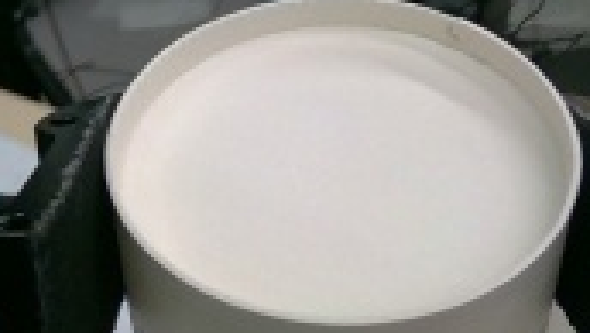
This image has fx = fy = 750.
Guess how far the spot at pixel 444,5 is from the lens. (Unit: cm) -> 167.9 cm
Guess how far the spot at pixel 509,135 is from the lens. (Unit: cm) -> 9.8 cm
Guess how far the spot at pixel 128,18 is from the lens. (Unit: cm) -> 233.0 cm
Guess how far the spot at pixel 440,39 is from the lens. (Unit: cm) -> 11.3 cm
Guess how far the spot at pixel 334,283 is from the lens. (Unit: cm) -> 8.2 cm
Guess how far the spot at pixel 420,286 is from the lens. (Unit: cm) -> 8.2 cm
